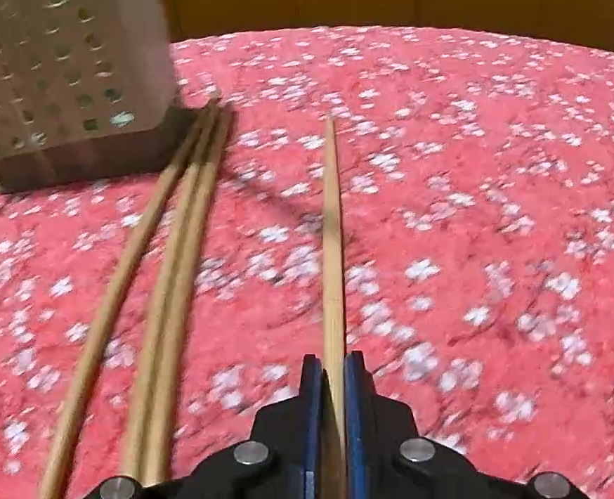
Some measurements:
Between the point at column 141, row 380 and the point at column 112, row 248, the greater distance from the camera belongs to the point at column 112, row 248.
Of the point at column 199, row 350 and the point at column 35, row 170, the lower depth value goes to the point at column 199, row 350.
The distance from the camera to the point at column 49, row 313 comes out to 15.3 cm.
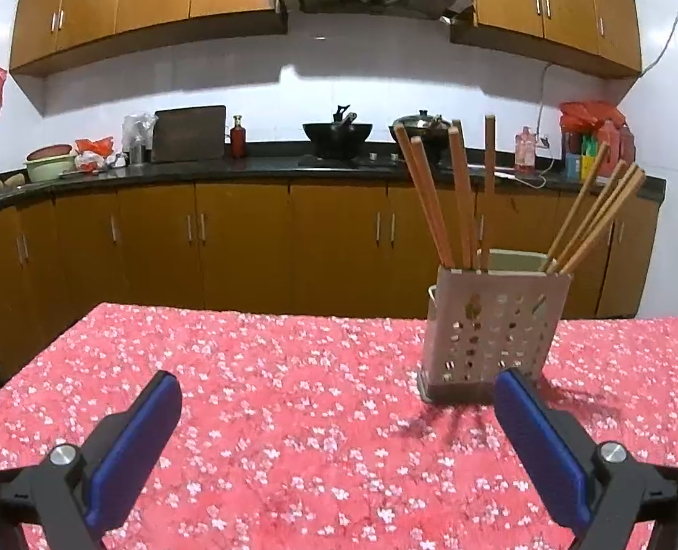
Between the point at column 91, row 236 and the point at column 370, row 386, the greater distance from the camera belongs to the point at column 91, row 236.
Of the point at column 178, row 101 and the point at column 297, row 242, the lower depth value goes to the point at column 297, row 242.
The distance from the camera to the point at column 644, row 314 comes out to 161.6 cm.
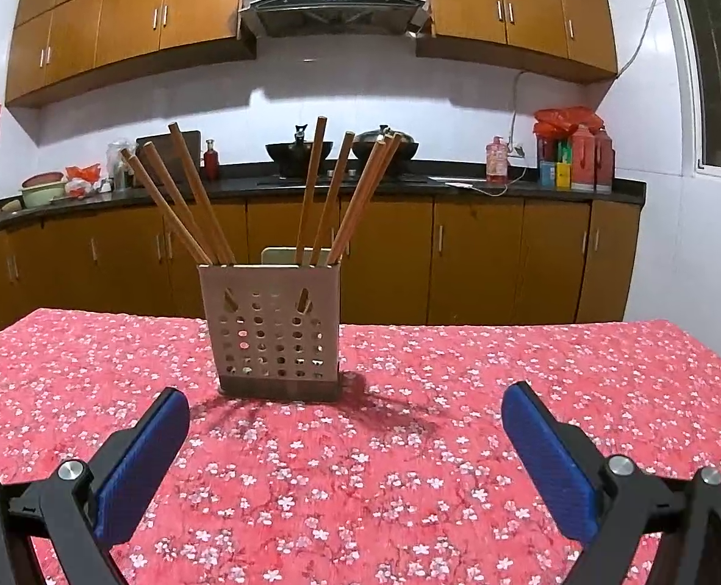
Between the point at column 465, row 78 and the point at column 362, row 256, the greater distance from the camera belongs to the point at column 465, row 78.
Of the point at column 420, row 23 and the point at column 391, row 103, the lower depth value goes to the point at column 420, row 23.
The distance from the camera to the point at column 207, row 497 comes out to 23.7 cm.
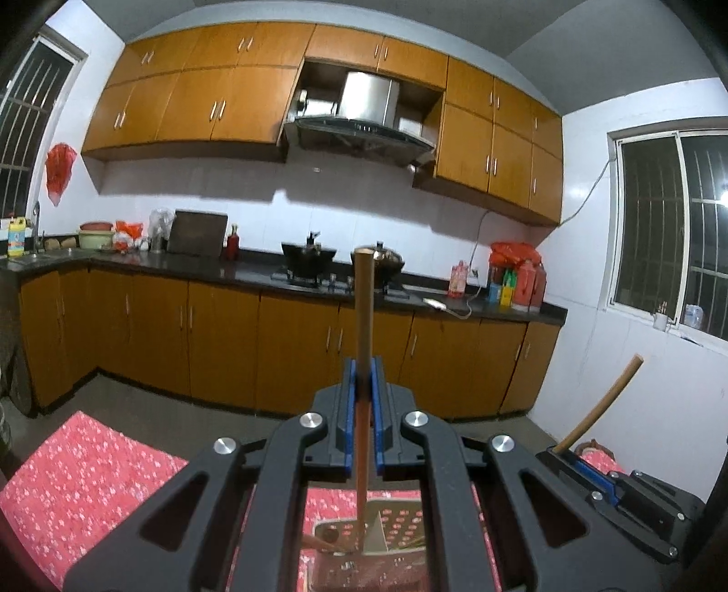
Between the point at column 513, row 361 and the point at column 204, row 382, the greater distance from the camera belongs to the point at column 513, row 361.
Of the point at column 513, row 267 and the point at column 511, row 202, the lower depth value goes to the point at column 511, row 202.
The distance from the camera to the point at column 427, row 242 comes out to 190.7 cm.
